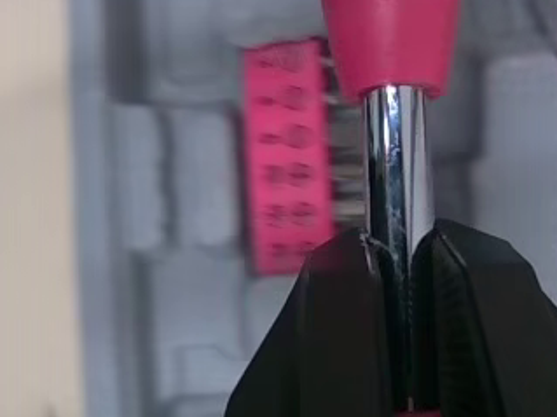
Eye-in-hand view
Of point (201, 199) and point (423, 369), is the latter farther from the camera?
Answer:
No.
Report the depth value at point (102, 330). (Unit: centimetres)
Answer:
Around 14.1 cm.
please estimate depth for point (95, 175)
(Unit: centimetres)
Answer:
Around 14.0 cm.
Which of point (224, 285) and point (442, 355) is the camera farther from?
Answer:
Point (224, 285).
Length of the straight line joining point (442, 355) and point (423, 369)? (Unit: centimetres)
Answer:
Around 0.6 cm.
How far into the scene is point (500, 410), counting from the camera? (Unit: centimetres)
Answer:
Around 6.0 cm.
